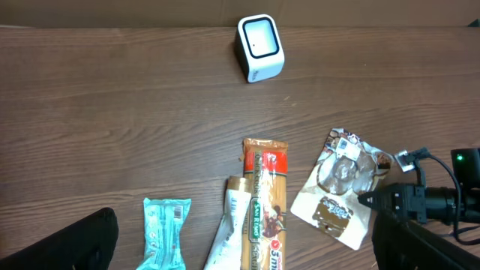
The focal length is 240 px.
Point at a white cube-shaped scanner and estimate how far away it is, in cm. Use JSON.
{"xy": [259, 51], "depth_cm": 53.0}
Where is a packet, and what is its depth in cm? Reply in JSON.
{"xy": [166, 212], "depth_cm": 43.3}
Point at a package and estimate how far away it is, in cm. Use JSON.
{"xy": [350, 169], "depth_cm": 55.0}
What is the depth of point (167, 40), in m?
0.580
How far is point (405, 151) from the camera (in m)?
0.465
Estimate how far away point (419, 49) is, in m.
0.720
